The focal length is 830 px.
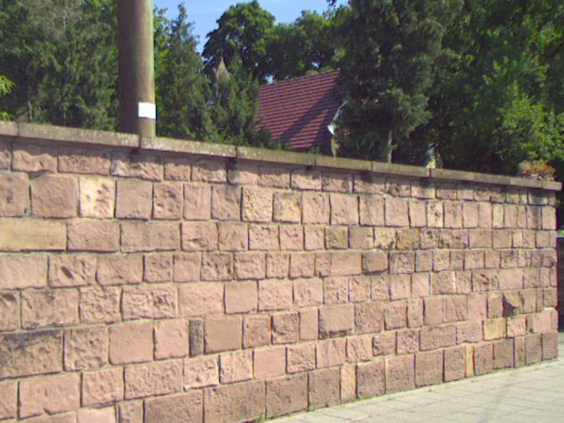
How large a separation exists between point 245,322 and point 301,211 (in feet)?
3.30

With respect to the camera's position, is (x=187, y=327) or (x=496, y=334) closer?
(x=187, y=327)

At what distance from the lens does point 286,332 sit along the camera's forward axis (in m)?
6.35

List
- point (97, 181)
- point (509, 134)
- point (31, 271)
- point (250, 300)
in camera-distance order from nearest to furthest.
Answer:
point (31, 271)
point (97, 181)
point (250, 300)
point (509, 134)

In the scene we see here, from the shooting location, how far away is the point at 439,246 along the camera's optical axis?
316 inches

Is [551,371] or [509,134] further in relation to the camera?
[509,134]

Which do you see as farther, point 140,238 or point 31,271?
point 140,238

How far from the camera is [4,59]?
24913 millimetres

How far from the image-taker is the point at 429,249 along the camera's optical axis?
26.0 feet

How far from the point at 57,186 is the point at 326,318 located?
2.71 m

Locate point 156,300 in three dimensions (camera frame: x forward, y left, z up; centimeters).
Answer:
(536, 83, -56)

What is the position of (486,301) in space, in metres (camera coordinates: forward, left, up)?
(8.72, -2.00, -0.88)

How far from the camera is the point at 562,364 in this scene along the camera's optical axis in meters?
9.51

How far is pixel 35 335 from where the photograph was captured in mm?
4608

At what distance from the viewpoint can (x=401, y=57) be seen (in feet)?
60.4

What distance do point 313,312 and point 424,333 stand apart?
1.62 m

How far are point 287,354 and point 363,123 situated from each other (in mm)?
12683

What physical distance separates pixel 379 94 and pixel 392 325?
11801mm

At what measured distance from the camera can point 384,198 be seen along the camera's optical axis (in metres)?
7.37

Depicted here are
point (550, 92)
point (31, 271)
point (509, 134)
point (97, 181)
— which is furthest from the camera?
point (550, 92)

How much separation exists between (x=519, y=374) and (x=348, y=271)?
2605 mm

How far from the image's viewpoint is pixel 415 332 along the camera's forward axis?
771 centimetres

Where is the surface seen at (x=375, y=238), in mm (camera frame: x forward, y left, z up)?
(7263, -762, -224)
